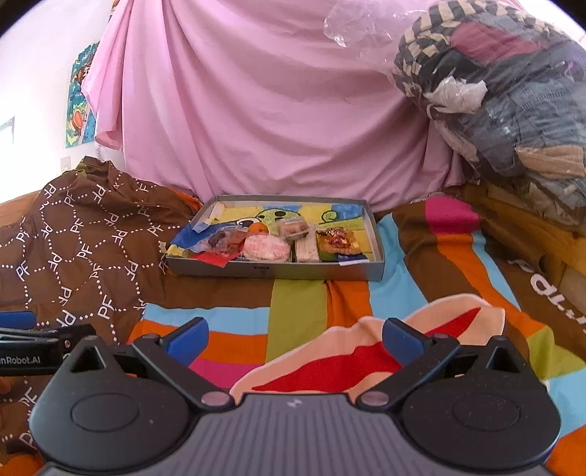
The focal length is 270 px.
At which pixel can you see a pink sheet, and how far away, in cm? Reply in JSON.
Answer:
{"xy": [264, 121], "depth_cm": 55.9}

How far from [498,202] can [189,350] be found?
64.5 centimetres

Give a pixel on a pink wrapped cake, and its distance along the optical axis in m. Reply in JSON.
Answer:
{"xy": [266, 248], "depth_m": 0.415}

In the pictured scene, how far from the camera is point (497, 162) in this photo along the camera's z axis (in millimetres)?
338

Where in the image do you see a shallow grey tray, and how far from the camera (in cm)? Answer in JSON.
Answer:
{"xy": [278, 272], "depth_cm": 39.9}

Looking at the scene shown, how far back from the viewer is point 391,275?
398mm

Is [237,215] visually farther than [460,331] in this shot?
Yes

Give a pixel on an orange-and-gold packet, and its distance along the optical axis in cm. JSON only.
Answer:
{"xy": [338, 240], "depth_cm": 43.3}

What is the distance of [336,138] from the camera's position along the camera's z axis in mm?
556

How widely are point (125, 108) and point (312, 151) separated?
49.9 centimetres

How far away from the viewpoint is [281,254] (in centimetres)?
40.9

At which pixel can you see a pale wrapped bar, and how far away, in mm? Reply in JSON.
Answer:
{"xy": [307, 250], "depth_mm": 417}

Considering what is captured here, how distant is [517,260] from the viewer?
1.105ft

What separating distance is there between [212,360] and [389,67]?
22.78 inches

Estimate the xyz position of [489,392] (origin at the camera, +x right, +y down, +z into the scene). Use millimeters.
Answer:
(49, 34, 48)

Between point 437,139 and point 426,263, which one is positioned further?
point 437,139

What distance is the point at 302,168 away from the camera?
1.880 ft

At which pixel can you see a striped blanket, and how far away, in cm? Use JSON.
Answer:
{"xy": [304, 304], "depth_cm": 37.0}

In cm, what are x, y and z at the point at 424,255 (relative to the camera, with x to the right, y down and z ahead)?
(20.1, 0.1, 39.1)

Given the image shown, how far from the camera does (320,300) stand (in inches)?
14.68

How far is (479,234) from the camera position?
36.9cm

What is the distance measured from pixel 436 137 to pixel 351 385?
0.584 metres

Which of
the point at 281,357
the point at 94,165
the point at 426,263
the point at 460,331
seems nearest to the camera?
the point at 460,331
